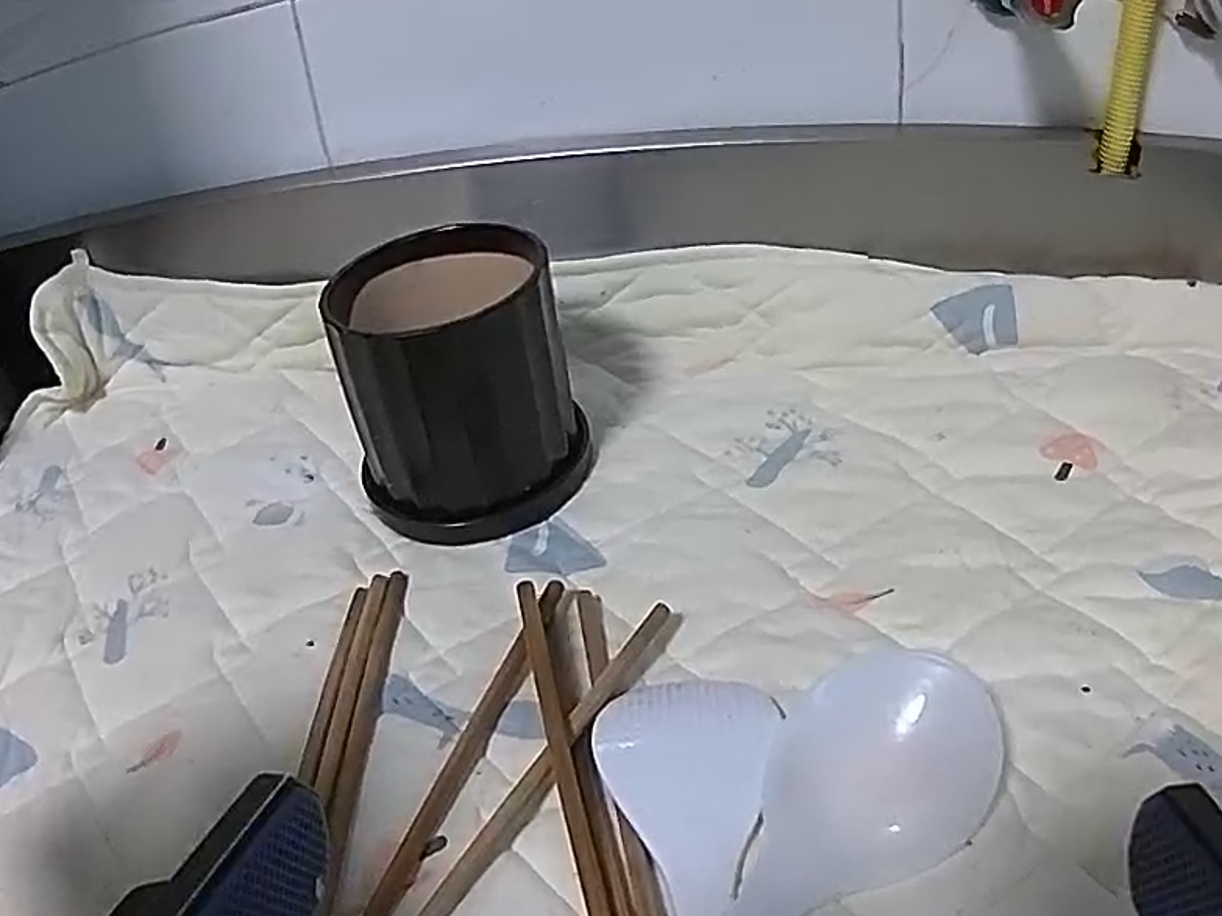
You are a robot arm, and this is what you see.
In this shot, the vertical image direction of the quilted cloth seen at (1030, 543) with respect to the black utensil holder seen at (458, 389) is down.
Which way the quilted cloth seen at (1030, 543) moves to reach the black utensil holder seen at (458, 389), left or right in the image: left.
